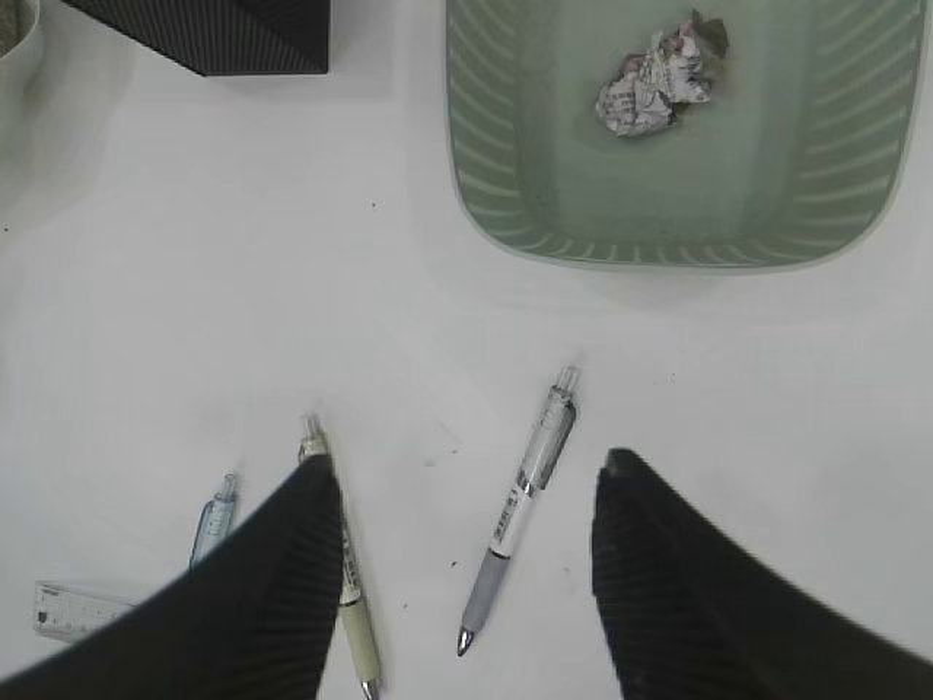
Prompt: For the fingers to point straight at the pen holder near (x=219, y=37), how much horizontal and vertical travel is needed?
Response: 9.9 cm to the left; 5.7 cm up.

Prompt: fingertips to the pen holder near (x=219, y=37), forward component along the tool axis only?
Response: 23.1 cm.

